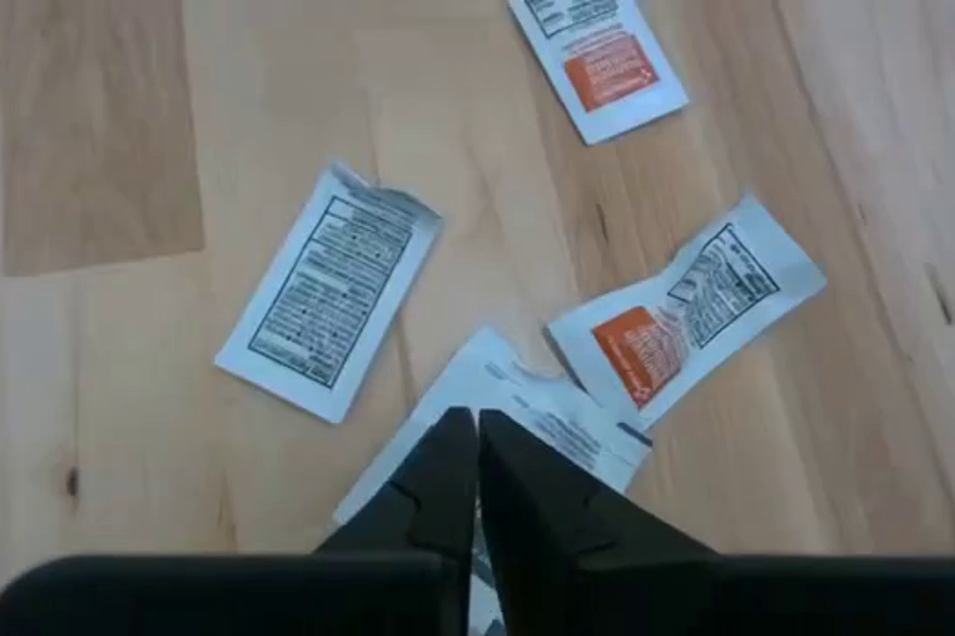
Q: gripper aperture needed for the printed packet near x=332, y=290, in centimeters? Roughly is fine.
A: approximately 3 cm
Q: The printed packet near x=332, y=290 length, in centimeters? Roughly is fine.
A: approximately 6 cm
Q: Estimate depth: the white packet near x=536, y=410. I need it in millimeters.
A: approximately 137 mm
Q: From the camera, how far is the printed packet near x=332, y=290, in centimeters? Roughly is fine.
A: approximately 14 cm
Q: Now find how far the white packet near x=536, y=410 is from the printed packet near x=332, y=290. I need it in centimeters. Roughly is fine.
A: approximately 6 cm
